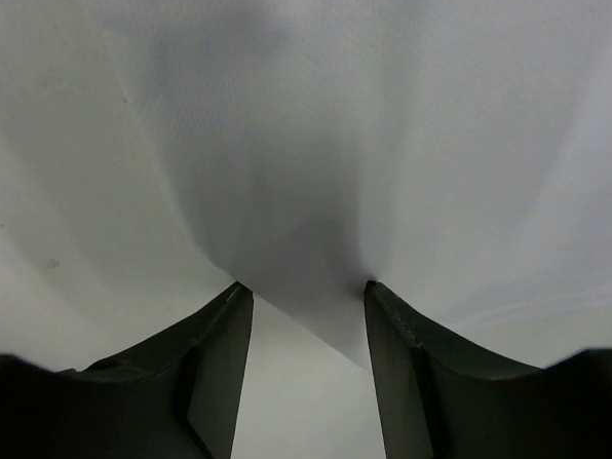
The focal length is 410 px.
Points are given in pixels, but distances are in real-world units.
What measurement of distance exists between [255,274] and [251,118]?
0.204 feet

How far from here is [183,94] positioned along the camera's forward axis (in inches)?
3.66

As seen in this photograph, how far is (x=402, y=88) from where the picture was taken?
10.1 centimetres

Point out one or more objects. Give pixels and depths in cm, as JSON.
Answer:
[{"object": "white t-shirt", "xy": [320, 224], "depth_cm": 13.1}]

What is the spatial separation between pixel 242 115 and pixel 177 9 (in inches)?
1.06

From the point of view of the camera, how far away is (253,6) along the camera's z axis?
8.2 cm

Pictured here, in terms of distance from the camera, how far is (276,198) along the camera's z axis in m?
0.120

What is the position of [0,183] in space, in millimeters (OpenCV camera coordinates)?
(-78, -12, 102)

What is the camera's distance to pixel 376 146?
0.368ft

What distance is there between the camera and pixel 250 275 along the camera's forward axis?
0.144m

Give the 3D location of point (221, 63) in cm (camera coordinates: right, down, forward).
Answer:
(-1.9, -3.7, 8.9)

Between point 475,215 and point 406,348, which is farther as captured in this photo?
point 475,215

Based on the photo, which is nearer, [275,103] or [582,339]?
[275,103]

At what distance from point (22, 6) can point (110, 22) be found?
0.015 m

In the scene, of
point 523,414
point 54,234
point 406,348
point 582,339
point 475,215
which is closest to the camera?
point 523,414

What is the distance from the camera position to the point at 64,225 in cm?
11.5

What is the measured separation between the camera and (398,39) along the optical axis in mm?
92
